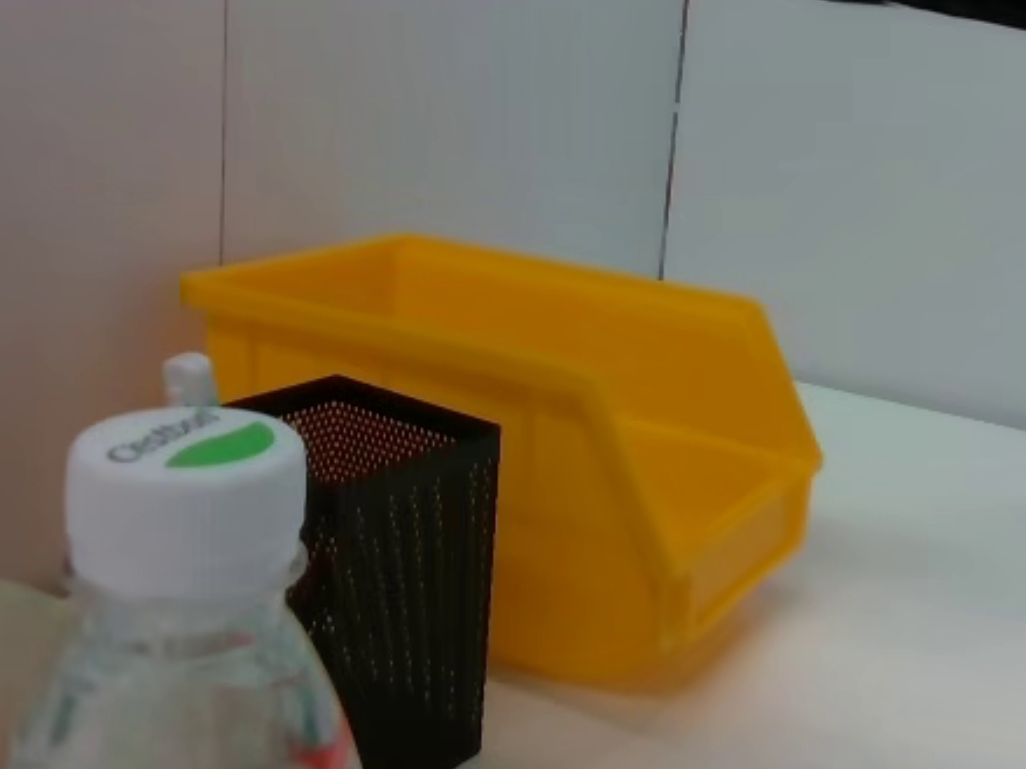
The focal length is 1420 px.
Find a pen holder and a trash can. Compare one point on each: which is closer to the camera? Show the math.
Pen holder: at (407, 576), depth: about 40.6 cm
Trash can: at (583, 459), depth: about 47.3 cm
Depths: 40.6 < 47.3
Closer to the camera: pen holder
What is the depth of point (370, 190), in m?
0.677
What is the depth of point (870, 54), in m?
0.873
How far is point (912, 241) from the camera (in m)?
0.878
